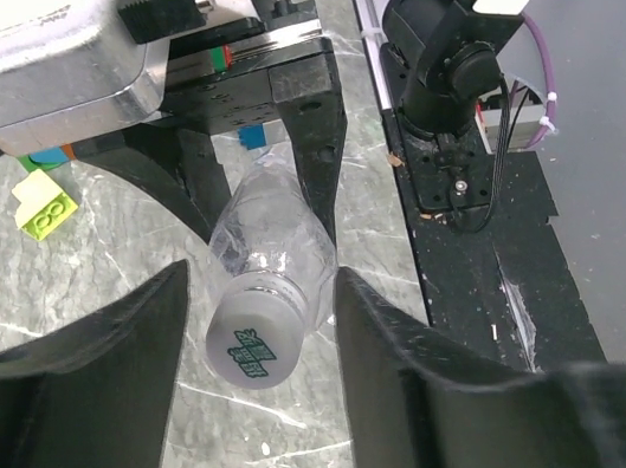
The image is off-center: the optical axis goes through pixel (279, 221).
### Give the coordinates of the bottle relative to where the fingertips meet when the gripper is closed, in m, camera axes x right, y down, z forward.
(0.003, -0.008, 0.020)

